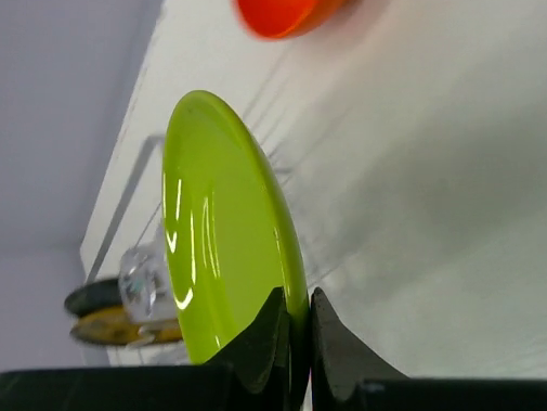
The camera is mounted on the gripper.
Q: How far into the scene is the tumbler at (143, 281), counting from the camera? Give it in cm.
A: 36.8 cm
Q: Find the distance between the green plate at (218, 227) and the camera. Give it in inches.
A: 8.5 in
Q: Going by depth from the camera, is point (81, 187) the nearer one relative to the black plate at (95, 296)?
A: Nope
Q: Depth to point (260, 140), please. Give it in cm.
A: 40.6 cm
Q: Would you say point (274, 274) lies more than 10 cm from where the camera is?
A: Yep
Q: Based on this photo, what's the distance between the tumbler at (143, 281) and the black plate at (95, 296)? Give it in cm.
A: 9.8 cm
